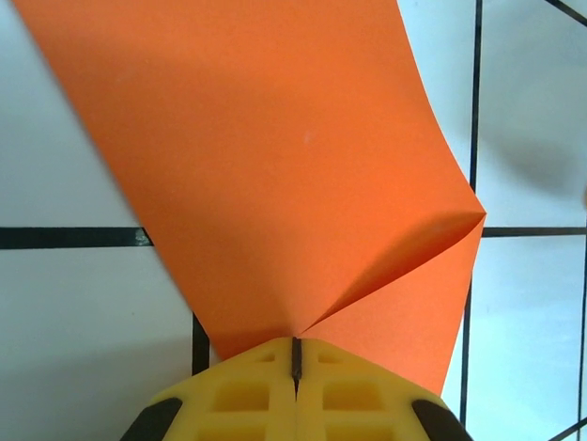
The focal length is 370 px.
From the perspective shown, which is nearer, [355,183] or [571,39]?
[355,183]

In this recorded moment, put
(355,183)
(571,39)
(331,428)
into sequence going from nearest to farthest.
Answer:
(331,428) < (355,183) < (571,39)

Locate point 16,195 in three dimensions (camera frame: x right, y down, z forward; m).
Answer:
(-0.050, -0.005, 0.065)

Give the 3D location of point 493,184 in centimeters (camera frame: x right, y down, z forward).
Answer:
(7.7, -1.4, 14.3)

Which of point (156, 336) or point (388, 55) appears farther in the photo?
point (388, 55)

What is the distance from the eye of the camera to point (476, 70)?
13.4 centimetres

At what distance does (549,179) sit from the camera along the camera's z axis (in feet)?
0.543

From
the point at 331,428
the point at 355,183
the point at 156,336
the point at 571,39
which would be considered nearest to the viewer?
the point at 331,428

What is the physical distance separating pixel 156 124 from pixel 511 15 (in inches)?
5.74

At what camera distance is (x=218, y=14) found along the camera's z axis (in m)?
0.083

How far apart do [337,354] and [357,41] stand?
83mm

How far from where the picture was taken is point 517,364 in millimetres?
157

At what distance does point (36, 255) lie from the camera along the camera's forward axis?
6.7 cm

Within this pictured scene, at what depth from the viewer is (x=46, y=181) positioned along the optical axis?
0.222ft

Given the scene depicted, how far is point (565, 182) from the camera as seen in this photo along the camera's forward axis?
0.570 feet

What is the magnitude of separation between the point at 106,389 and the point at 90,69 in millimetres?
63

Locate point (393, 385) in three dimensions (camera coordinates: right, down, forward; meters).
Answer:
(0.019, 0.031, 0.068)

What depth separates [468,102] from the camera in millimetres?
132

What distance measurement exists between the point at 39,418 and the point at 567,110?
8.73 inches

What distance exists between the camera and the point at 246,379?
7.1 centimetres

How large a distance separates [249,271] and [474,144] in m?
0.098

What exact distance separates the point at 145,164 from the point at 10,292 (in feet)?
0.110
